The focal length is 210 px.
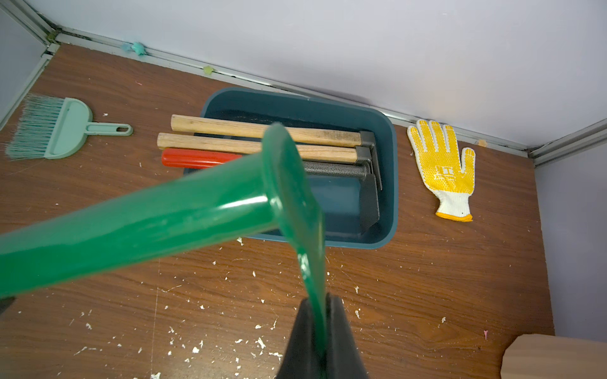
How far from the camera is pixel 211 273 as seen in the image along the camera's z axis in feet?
1.220

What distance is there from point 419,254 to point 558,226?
11.85 inches

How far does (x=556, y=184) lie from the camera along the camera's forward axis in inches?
18.02

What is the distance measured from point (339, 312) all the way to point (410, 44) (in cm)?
40.9

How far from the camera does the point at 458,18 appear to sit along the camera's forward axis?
0.305 meters

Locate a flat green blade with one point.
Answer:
[296, 184]

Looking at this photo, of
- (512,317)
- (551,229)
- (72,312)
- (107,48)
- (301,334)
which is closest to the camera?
(301,334)

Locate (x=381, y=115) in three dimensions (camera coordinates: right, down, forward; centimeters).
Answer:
(12.7, -13.4, 40.4)

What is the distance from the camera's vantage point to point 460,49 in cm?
34.2

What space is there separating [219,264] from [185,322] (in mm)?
96

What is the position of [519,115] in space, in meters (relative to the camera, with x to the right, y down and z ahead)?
(0.416, -0.144, 0.432)

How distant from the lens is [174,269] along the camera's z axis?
0.370 m

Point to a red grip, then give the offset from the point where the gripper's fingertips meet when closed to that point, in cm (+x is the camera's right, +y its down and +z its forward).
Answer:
[197,157], offset (-18.9, -10.0, 24.0)

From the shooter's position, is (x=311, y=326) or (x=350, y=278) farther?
(x=350, y=278)

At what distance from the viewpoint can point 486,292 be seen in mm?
398

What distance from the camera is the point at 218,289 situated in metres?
0.365

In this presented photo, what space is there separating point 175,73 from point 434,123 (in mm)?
608

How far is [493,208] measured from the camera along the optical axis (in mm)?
450

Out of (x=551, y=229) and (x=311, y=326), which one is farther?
(x=551, y=229)
